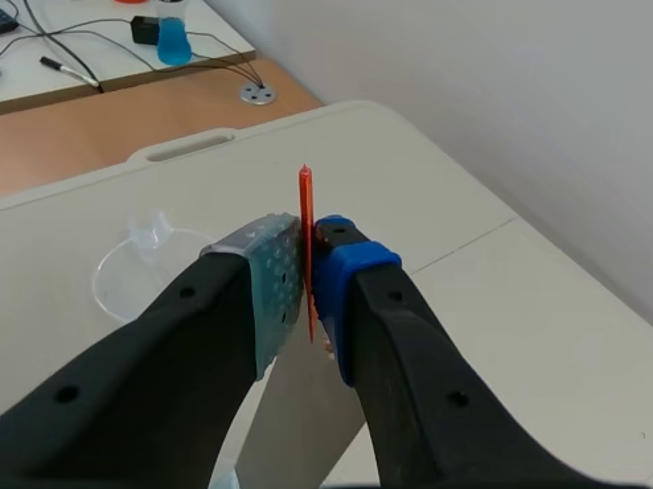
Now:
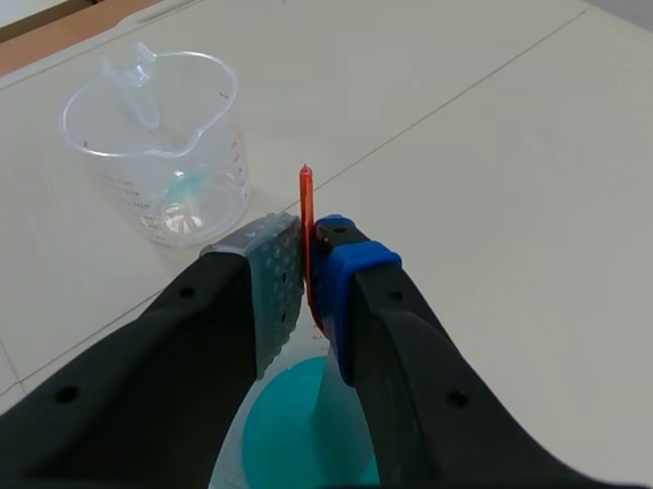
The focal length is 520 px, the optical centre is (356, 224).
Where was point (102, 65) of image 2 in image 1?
[114, 196]
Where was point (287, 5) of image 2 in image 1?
[278, 169]
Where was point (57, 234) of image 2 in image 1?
[54, 352]
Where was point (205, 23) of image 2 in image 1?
[207, 172]
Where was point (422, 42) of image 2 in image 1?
[381, 225]
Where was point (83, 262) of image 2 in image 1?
hidden
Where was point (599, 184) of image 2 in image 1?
[497, 376]
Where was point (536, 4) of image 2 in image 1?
[475, 206]
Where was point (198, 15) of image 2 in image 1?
[203, 163]
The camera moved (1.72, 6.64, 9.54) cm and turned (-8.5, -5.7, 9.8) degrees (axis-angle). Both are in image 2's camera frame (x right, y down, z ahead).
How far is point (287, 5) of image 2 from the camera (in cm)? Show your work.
Match in image 1: (278, 169)
Lens distortion: small
With the camera's turn undone = (278, 169) rotated by (8.5, 5.7, -9.8) degrees = (314, 101)
Parallax in y = 101 − 5 = 96 px
Pixels from centre = 101 − 224 = -123 px
Depth = (focal length × move down − pixels from centre × move ahead) ÷ parallax = (520 × 6.64 − (-123) × 9.54) ÷ 96 = (3452.8 − (-1173.42)) ÷ 96 = 4626.22 ÷ 96 = 48.2 cm
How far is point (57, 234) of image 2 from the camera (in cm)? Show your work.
Match in image 1: (54, 352)
Lens distortion: small
With the camera's turn undone = (54, 352) rotated by (8.5, 5.7, -9.8) degrees = (145, 310)
Parallax in x = 145 − 57 = 88 px
Pixels from centre = 145 − 356 = -211 px
Depth = (focal length × move right − pixels from centre × move ahead) ÷ parallax = (520 × 1.72 − (-211) × 9.54) ÷ 88 = (894.4 − (-2012.94)) ÷ 88 = 2907.34 ÷ 88 = 33.0 cm
